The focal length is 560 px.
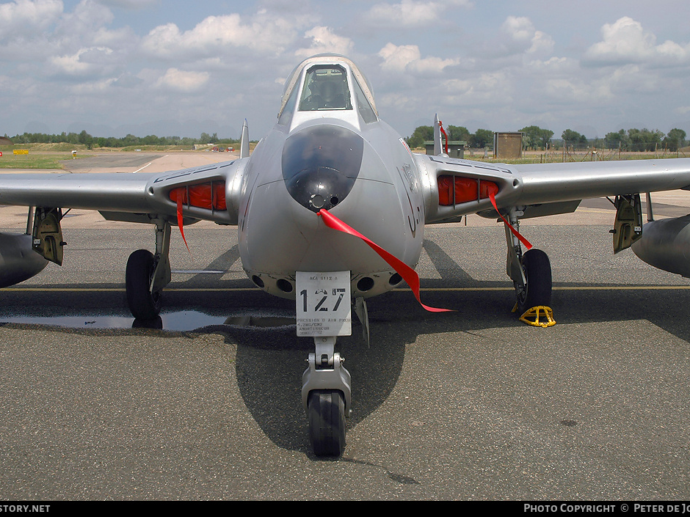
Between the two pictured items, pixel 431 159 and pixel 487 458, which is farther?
pixel 431 159

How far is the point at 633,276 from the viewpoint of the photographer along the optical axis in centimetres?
928

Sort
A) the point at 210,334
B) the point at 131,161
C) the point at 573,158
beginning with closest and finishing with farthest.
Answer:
the point at 210,334
the point at 573,158
the point at 131,161

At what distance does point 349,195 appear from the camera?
3.29 meters

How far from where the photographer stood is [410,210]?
4.09m

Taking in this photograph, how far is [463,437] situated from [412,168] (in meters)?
2.17

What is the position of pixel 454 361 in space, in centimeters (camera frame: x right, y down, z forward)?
(106, 100, 547)

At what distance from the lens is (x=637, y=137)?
72.8m

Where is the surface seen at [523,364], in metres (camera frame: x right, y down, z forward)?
(1.69, 1.01, 5.35)

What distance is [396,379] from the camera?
5029mm

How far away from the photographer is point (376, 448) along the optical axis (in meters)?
3.80

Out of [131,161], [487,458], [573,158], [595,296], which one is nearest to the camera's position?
[487,458]

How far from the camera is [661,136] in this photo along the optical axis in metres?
67.5

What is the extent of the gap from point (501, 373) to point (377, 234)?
92.8 inches

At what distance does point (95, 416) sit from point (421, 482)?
2.58 meters

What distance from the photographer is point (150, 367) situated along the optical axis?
5342mm

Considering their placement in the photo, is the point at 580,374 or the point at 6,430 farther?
the point at 580,374

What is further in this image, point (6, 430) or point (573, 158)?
point (573, 158)

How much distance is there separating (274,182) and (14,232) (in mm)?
13322

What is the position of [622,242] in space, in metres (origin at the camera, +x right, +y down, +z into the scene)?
(3.50, -0.20, 7.15)

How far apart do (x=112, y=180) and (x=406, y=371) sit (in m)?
3.98

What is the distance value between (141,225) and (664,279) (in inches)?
544

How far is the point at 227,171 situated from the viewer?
17.6ft
